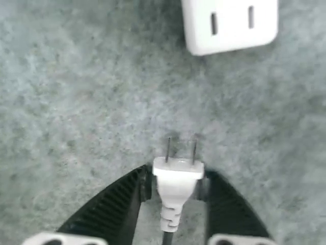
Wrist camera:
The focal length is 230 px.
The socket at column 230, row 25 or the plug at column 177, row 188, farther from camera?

The plug is deeper.

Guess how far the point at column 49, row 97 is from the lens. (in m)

The point at column 49, row 97 sits about 0.109 meters away.

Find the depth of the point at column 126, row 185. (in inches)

4.1 inches, roughly.

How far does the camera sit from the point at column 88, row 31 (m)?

0.095 meters from the camera.

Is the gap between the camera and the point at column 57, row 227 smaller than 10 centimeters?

No

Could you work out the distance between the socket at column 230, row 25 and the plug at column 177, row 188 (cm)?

I'd say 7.4 centimeters.

